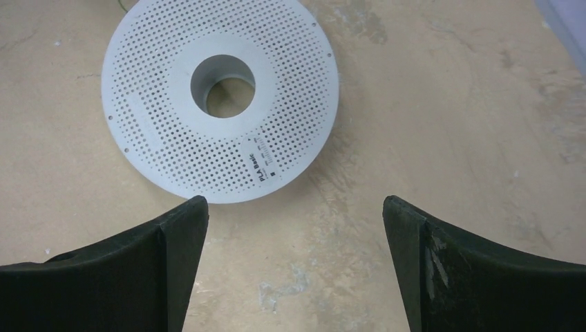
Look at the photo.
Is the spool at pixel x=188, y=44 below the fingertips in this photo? no
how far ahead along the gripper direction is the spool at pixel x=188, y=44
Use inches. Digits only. 6.3
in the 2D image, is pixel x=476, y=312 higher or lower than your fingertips lower
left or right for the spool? left
